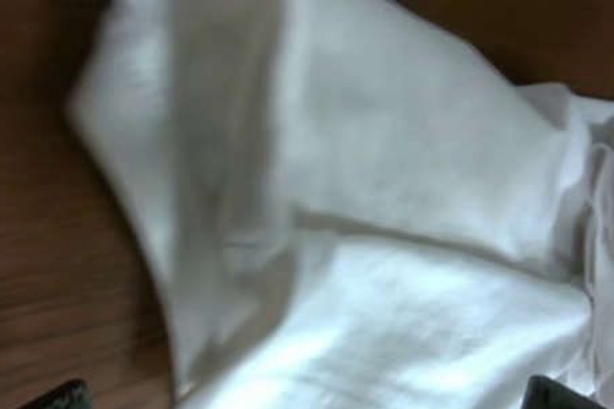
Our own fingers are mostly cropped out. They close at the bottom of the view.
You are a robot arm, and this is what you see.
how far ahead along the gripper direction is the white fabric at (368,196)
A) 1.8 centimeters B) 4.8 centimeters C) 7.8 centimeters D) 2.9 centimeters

C

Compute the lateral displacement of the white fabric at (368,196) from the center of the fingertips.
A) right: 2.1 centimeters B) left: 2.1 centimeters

A

